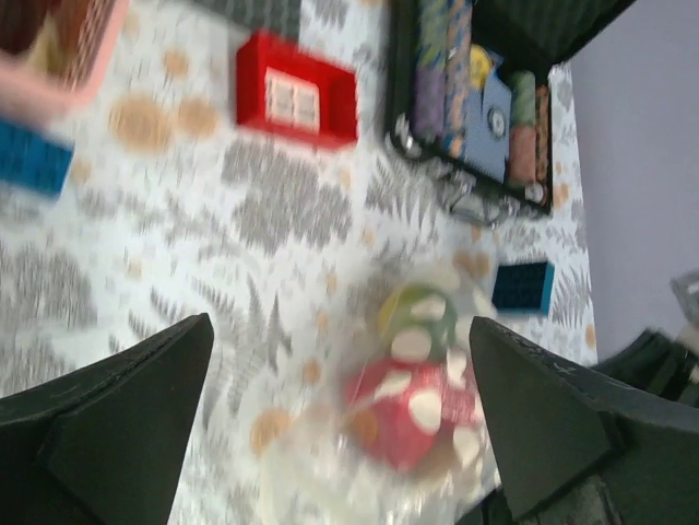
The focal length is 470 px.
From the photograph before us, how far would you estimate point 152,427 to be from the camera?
0.341 feet

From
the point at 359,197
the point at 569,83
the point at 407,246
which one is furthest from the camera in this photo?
the point at 569,83

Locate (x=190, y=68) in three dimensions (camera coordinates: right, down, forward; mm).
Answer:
(-114, -138, 334)

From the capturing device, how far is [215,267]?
333mm

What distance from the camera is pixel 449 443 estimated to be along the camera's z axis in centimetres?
37.3

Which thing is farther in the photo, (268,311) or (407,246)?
(407,246)

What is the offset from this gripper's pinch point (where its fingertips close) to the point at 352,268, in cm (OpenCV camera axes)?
(0.6, -1.5, 27.4)

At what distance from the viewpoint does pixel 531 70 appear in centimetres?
61.9

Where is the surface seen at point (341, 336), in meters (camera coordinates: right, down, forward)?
(-0.007, 0.064, 0.406)

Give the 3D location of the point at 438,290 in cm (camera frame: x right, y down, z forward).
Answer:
(7.7, 2.4, 41.0)

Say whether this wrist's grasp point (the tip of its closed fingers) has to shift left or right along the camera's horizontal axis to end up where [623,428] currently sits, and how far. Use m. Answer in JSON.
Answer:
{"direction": "right", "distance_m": 0.043}

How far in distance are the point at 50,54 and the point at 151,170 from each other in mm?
95

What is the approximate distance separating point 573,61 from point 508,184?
0.454 m

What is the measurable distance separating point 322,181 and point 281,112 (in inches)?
2.61

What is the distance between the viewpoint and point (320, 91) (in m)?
0.411

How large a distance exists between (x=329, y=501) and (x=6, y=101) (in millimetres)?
349

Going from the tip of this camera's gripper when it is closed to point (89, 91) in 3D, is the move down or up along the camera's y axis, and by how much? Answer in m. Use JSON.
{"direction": "up", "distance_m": 0.097}

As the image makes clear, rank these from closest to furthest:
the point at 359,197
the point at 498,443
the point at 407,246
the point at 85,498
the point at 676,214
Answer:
1. the point at 85,498
2. the point at 498,443
3. the point at 359,197
4. the point at 407,246
5. the point at 676,214

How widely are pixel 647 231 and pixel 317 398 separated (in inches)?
25.67

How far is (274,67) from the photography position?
14.75 inches

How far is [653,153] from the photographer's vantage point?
75.6 centimetres

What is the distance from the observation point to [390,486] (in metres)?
0.431

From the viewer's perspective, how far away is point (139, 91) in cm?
30.8

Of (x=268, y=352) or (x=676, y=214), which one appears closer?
(x=268, y=352)

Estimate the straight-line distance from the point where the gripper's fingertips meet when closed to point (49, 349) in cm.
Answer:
20.1

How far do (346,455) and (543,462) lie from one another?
33.1cm

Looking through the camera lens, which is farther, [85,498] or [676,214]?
[676,214]
